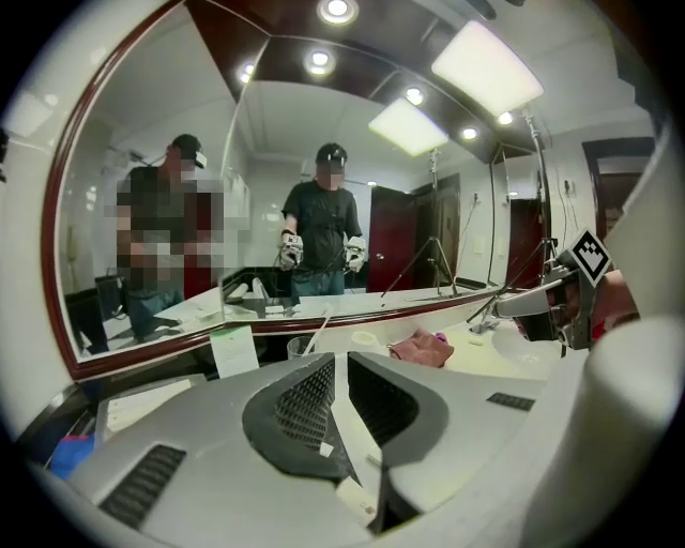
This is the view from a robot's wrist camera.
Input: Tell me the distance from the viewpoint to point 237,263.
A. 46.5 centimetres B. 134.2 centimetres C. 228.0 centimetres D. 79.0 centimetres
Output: B. 134.2 centimetres
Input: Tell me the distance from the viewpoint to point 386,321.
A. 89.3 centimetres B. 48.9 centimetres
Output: B. 48.9 centimetres
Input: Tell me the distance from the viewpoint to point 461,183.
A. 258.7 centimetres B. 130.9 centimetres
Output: B. 130.9 centimetres
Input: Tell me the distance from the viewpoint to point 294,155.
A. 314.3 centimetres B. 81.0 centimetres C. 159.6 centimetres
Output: C. 159.6 centimetres
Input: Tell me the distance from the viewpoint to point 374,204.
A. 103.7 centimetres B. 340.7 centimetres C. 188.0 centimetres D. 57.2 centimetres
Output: C. 188.0 centimetres
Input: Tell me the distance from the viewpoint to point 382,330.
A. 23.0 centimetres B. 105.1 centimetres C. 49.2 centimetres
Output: C. 49.2 centimetres
